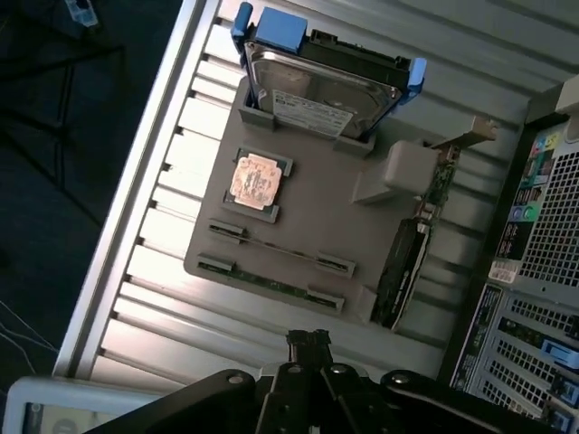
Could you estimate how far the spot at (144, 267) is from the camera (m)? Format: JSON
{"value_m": 0.362}

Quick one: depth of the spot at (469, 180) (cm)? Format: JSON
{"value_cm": 36.9}

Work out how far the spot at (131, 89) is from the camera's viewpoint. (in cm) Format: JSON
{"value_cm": 116.3}

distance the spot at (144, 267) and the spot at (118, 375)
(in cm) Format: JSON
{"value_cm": 11.4}

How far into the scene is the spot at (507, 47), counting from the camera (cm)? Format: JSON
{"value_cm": 37.0}

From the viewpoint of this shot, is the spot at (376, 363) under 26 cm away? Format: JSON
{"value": false}

